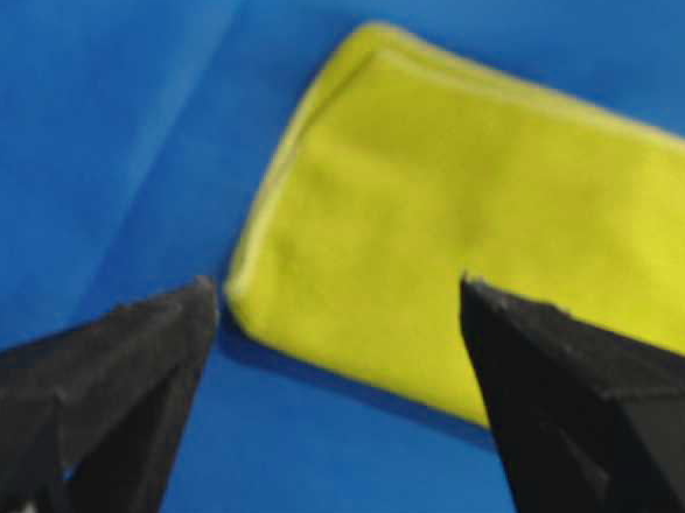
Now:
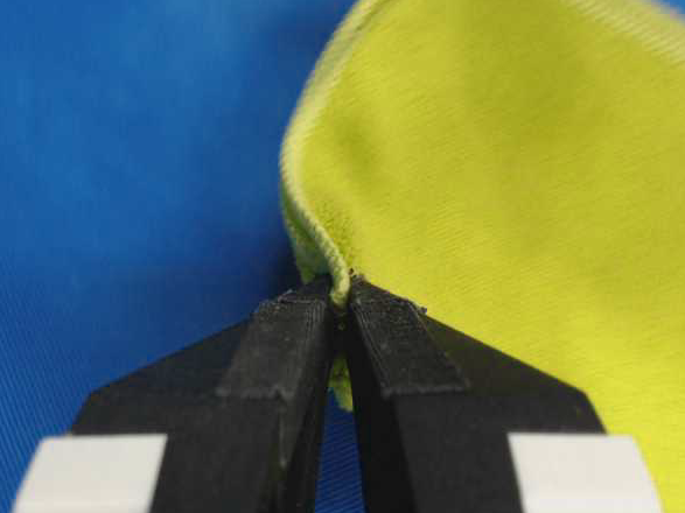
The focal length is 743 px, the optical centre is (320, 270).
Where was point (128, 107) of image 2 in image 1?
out of view
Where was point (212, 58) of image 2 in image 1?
[70, 54]
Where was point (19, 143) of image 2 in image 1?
out of view
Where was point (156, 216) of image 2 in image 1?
[16, 168]
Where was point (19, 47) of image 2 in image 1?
out of view
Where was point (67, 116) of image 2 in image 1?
out of view
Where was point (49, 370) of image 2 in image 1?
out of view
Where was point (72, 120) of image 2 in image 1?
out of view
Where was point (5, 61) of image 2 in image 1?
out of view
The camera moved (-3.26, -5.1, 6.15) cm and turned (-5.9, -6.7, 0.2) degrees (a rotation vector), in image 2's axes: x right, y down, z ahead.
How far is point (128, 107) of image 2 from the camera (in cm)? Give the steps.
In image 1: out of view, so can't triangulate
Depth by eye ~ 23.7 cm
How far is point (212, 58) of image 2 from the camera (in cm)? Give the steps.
In image 1: (70, 54)
Lens distortion: small
With the camera's turn undone = (70, 54) rotated by (5.9, 6.7, -0.2) degrees = (156, -23)
Shift in y = -23 - 58 = -81 px
Pixels from centre = -23 - 270 = -293 px
Depth = (focal length * move down - pixels from centre * move ahead) / shift = (743 * (-5.1) - (-293) * 6.15) / (-81) = (-3789.3 - (-1801.95)) / (-81) = -1987.35 / (-81) = 24.5 cm
